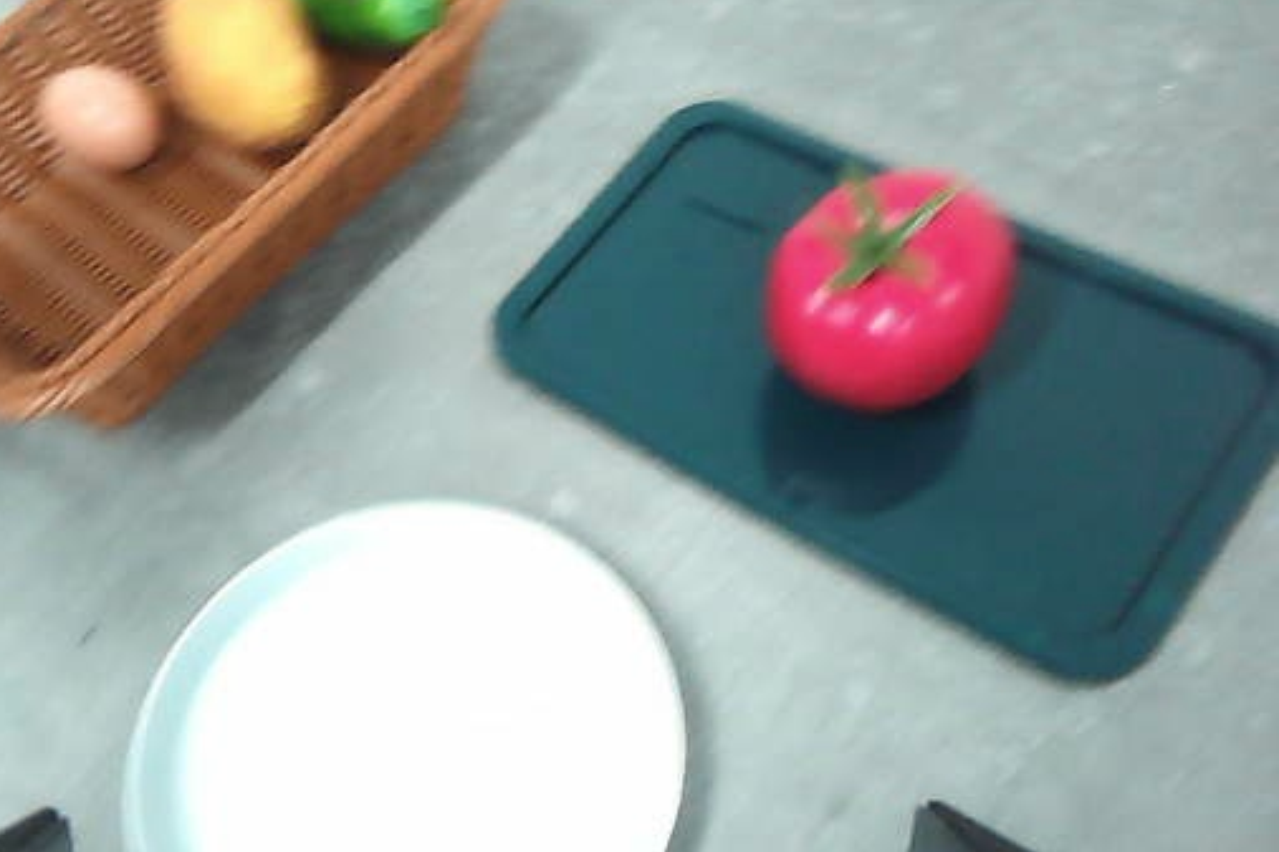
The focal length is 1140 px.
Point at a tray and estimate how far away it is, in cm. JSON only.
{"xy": [1057, 501], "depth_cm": 39.4}
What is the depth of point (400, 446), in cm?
45.5
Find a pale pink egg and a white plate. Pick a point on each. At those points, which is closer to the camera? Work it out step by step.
Pale pink egg: at (97, 109), depth ~ 49.9 cm
White plate: at (405, 762), depth ~ 39.1 cm
Compare the depths: 39.1 < 49.9
Closer: white plate
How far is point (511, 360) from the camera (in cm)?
45.4
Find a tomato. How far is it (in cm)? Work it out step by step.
Pixel: (893, 274)
Opposite edges: (811, 209), (970, 368)
Size in pixels = sqrt((970 - 811)**2 + (368 - 209)**2) = 225 px
Physical size ~ 7.6 cm
Depth = focal length * physical size / size in pixels = 1140 * 7.6 / 225 = 38.5 cm
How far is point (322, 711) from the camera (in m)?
0.40
